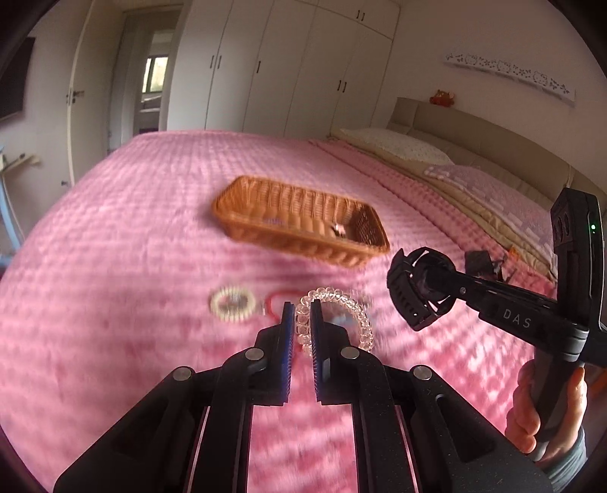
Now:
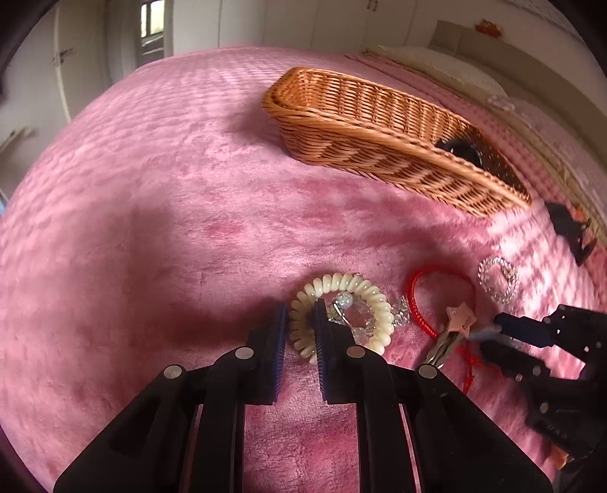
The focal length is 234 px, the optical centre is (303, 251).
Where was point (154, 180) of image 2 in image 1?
[155, 241]
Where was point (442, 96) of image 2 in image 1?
[383, 175]
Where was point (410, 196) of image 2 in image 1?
[292, 257]
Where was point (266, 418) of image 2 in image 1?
[190, 337]
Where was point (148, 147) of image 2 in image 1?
[151, 221]
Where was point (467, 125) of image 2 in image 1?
[362, 205]
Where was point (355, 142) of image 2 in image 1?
[255, 229]
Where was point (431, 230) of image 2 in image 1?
[299, 275]
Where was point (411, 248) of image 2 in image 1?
[279, 283]
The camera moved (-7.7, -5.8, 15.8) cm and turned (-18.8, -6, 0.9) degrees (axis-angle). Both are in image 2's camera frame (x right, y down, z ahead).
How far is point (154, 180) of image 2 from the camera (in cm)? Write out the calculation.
In image 1: (155, 241)
Lens distortion: too large to triangulate
Estimated depth ~ 16.0 cm
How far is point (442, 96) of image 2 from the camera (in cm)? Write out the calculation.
In image 1: (383, 175)
Lens distortion: too large to triangulate
Estimated depth ~ 62.6 cm
